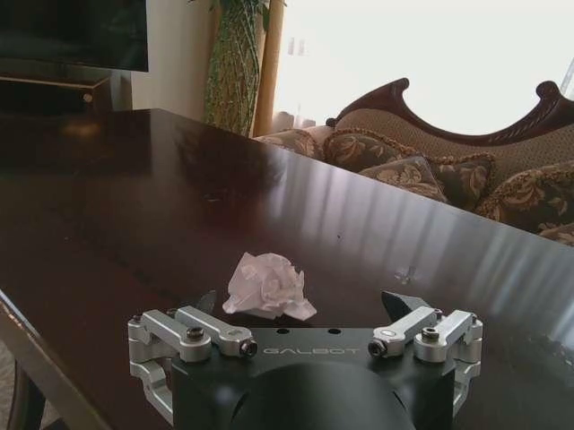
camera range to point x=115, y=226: 0.312 m.
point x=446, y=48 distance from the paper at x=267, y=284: 2.190 m.
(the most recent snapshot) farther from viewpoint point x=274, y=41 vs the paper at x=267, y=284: Point x=274, y=41.
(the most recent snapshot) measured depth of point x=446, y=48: 1.952 m.
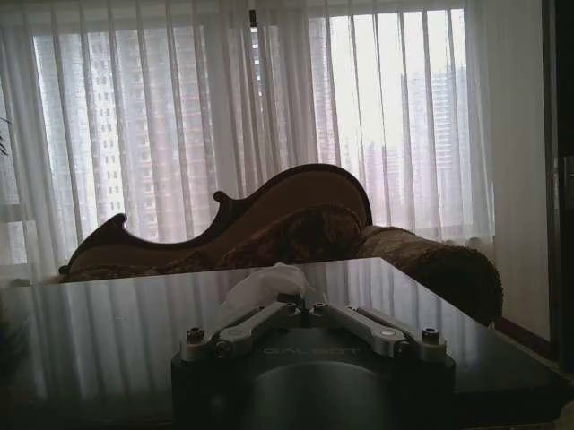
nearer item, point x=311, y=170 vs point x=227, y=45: Point x=311, y=170.
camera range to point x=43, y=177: 2.395 m.
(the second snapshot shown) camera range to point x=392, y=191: 2.500 m.
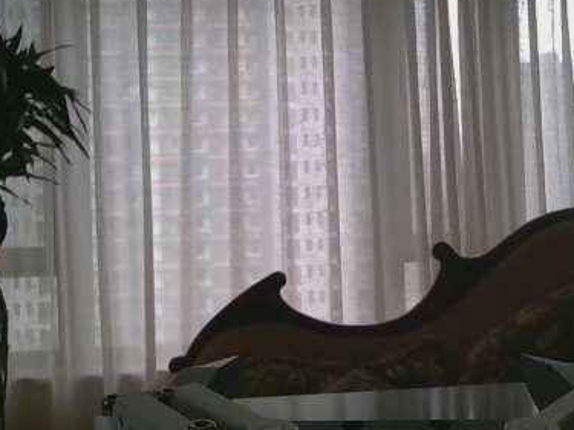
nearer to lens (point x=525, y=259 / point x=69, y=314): Point x=525, y=259.
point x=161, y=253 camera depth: 2.517 m.
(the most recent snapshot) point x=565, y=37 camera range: 2.600 m.
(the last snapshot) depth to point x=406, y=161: 2.545 m.
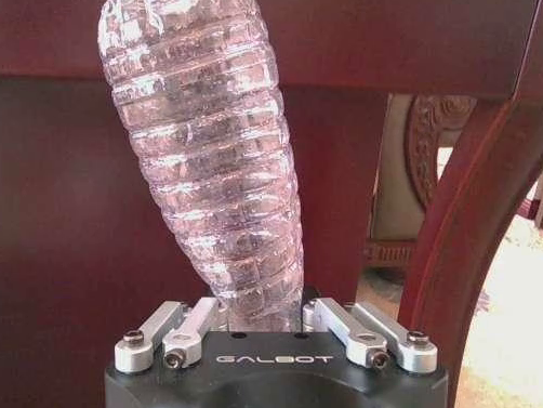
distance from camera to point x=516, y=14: 0.274 m.
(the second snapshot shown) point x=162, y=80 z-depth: 2.386 m.
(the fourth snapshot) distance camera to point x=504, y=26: 0.276 m.
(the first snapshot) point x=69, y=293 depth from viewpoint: 0.232 m.
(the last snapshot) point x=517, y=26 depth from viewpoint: 0.277 m.
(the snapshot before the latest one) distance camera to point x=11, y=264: 2.531 m.
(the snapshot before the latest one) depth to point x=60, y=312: 2.518 m.
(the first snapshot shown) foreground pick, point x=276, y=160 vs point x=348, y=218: Point x=348, y=218.
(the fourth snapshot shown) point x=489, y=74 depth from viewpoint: 0.285 m.
